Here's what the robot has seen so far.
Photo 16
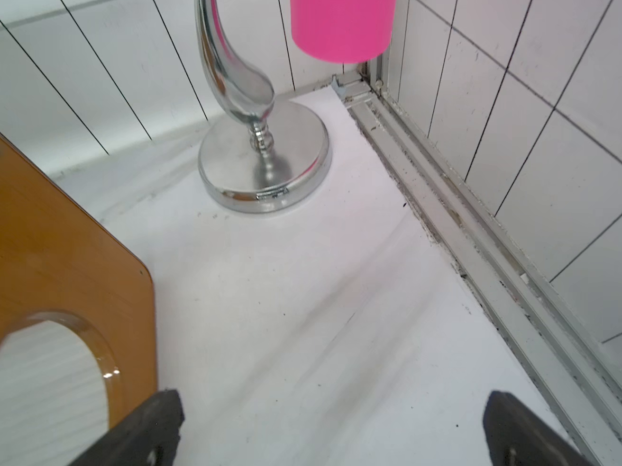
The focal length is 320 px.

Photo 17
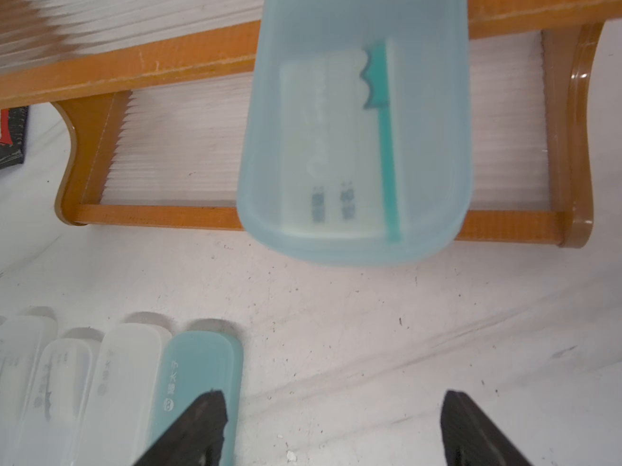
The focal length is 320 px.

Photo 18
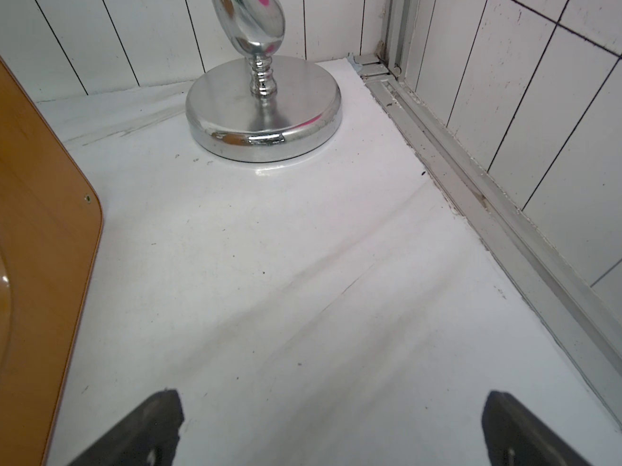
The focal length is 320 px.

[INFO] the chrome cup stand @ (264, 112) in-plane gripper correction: 68mm to the left, 46mm up.
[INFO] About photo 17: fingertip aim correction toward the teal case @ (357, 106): 6mm to the right, 75mm up.
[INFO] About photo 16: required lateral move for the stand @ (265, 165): Left.
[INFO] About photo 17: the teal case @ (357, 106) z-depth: 104mm.
